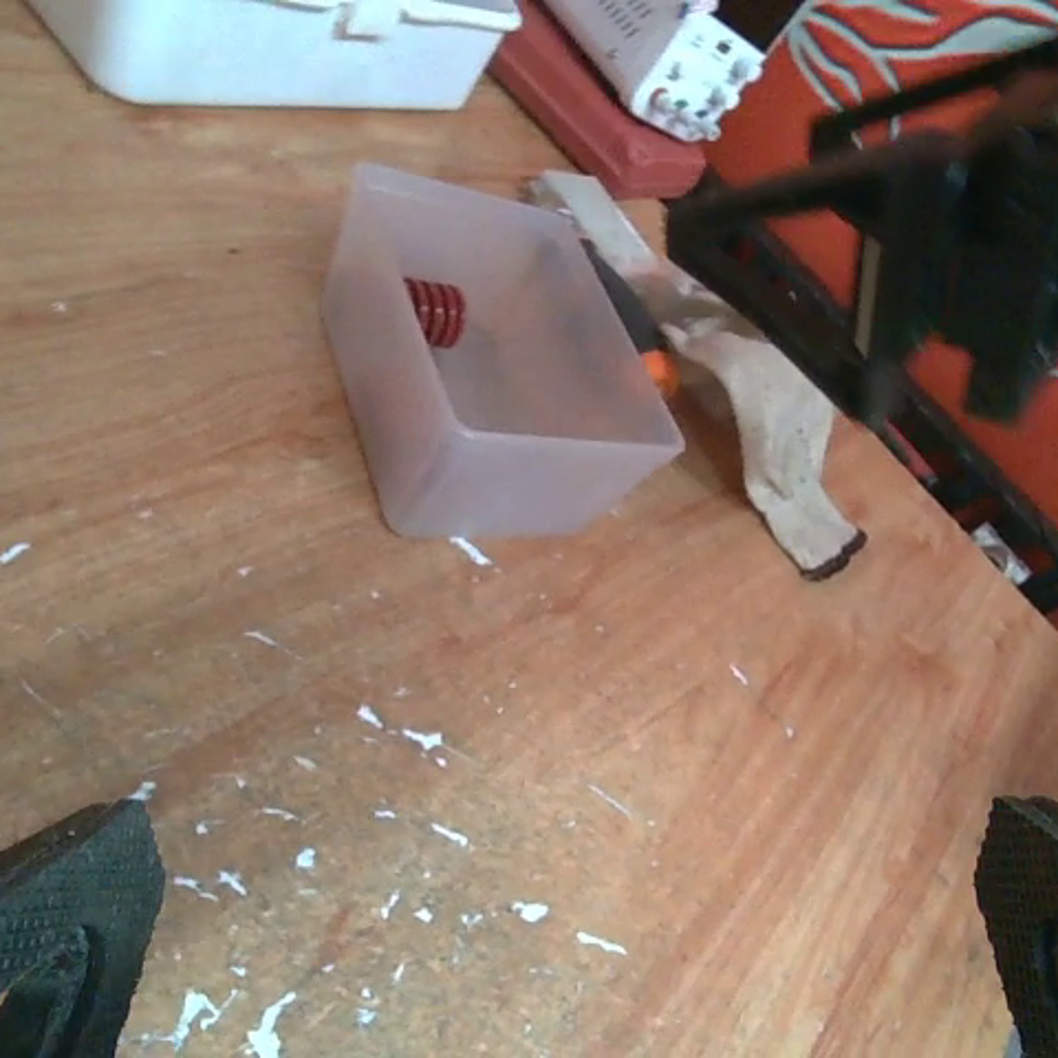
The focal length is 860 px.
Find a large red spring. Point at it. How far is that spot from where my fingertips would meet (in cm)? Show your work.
Where the fingertips would meet: pixel (565, 841), depth ≈ 9.5 cm
Large red spring: pixel (439, 303), depth ≈ 38.8 cm
Forward = object depth - fingertip depth = 38.8 - 9.5 = 29.3 cm
Right of the fingertips ≈ -5.5 cm
Down from the fingertips ≈ -14.0 cm
Straight-line distance = √(forward² + right² + down²) = √(29.3² + (-5.5)² + (-14.0)²) = 32.9 cm
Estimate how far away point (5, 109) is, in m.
0.360
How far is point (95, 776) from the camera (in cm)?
23.4
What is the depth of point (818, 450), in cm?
50.9
